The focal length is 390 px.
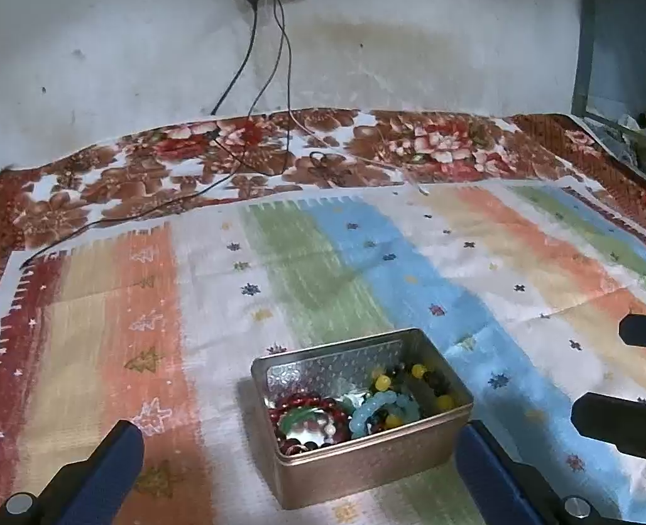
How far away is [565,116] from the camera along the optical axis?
1.14 meters

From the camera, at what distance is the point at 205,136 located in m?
0.92

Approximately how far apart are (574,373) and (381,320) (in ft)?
0.75

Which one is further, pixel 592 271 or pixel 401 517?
pixel 592 271

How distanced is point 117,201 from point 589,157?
1.30 m

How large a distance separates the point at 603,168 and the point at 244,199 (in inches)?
41.90

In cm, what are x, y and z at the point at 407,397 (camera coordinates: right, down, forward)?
(7.5, 11.4, 31.4)

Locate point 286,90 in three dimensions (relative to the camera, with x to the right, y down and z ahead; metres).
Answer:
(-0.092, -0.476, 0.987)

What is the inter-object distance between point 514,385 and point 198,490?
29.8 cm

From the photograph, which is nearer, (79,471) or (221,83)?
(79,471)

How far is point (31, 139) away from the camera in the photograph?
0.81 meters

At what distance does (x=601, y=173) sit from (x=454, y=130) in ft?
1.63

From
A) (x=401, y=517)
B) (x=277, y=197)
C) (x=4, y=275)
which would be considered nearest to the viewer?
(x=401, y=517)

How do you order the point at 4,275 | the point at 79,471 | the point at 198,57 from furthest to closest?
the point at 198,57
the point at 4,275
the point at 79,471

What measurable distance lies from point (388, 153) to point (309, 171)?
22.2 cm

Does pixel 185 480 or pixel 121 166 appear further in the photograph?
pixel 121 166

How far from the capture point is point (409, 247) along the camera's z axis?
0.56m

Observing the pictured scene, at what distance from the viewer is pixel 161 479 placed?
0.24 meters

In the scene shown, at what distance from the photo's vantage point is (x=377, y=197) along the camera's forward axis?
717mm

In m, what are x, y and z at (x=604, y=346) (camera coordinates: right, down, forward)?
(0.353, 0.089, 0.378)

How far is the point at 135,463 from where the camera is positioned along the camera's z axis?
9.0cm

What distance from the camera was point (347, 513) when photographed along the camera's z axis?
228mm

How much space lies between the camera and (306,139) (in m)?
0.93
